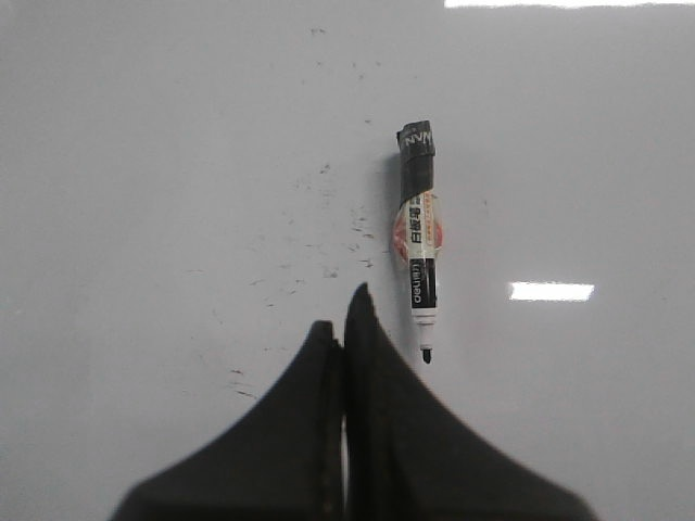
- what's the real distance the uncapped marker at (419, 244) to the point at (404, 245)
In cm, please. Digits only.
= 1.1
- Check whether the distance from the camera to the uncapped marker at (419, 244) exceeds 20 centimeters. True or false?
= True.
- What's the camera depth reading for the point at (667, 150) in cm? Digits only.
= 33.0
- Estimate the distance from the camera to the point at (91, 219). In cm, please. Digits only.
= 33.8
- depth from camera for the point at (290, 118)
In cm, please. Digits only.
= 34.4
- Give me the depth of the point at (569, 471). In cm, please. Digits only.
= 30.2
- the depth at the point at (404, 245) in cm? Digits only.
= 30.9
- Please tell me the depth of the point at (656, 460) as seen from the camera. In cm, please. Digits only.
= 30.2
